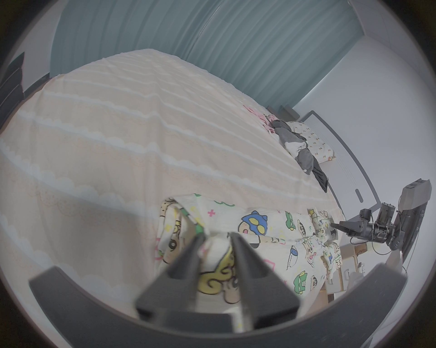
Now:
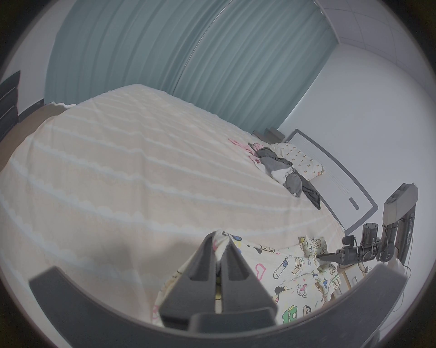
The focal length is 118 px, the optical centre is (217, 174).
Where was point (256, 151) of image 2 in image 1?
[271, 122]
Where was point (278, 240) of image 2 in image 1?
[290, 204]
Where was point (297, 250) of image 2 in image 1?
[307, 219]
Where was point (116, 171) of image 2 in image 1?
[131, 110]
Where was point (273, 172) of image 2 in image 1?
[287, 143]
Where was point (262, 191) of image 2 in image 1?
[276, 157]
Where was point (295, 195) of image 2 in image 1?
[305, 171]
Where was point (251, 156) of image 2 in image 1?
[266, 126]
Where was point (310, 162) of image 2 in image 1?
[323, 145]
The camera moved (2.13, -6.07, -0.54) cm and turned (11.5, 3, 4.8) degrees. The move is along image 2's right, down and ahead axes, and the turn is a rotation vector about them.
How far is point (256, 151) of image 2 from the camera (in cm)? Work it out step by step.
Same point in image 1: (271, 122)
Lens distortion: too large to triangulate
Depth by eye ≈ 72.8 cm
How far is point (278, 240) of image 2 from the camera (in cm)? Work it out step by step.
Same point in image 1: (290, 204)
Lens distortion: too large to triangulate
Depth by eye ≈ 26.6 cm
